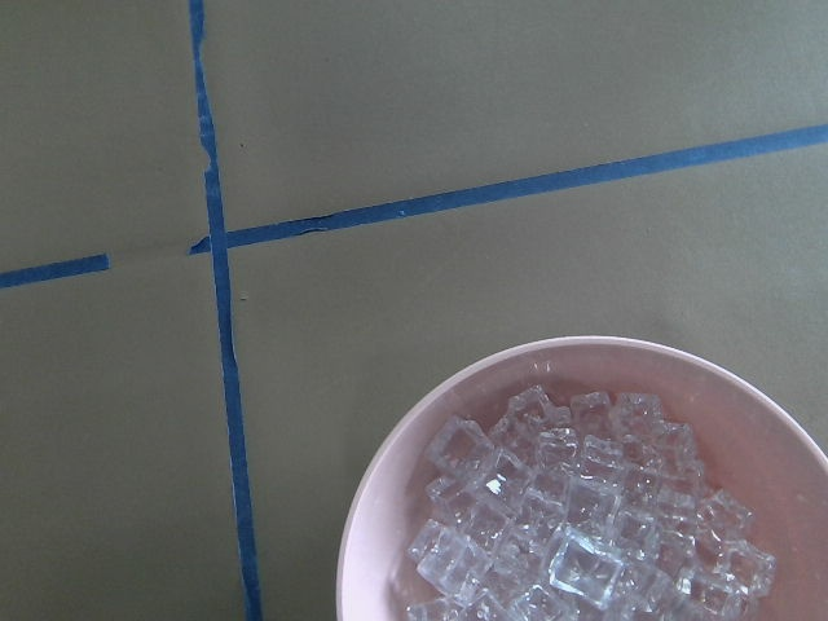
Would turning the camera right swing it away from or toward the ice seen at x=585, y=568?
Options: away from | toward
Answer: toward
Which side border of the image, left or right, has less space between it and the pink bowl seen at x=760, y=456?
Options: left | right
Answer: right
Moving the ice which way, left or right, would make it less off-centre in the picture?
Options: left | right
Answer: left
